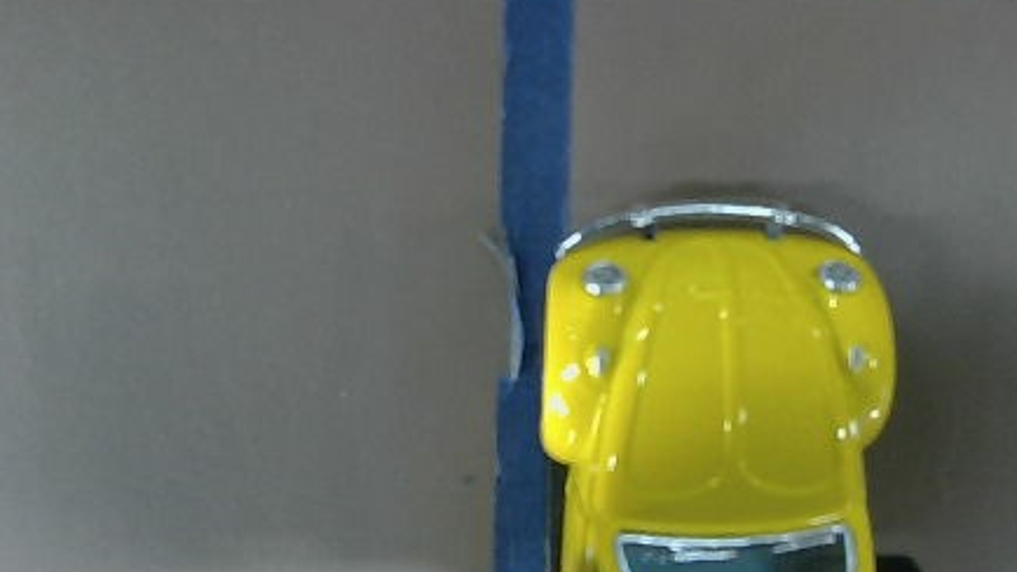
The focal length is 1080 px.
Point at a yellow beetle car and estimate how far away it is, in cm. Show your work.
Position in the image: (720, 334)
Edge pixels: (565, 496), (865, 496)
Apparent size = 865 - 565 = 300 px
Actual size ≈ 3.7 cm
Depth = focal length · actual size / apparent size = 1080 · 3.7 / 300 = 13.3 cm
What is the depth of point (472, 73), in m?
0.153
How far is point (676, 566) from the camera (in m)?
0.126
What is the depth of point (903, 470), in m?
0.168
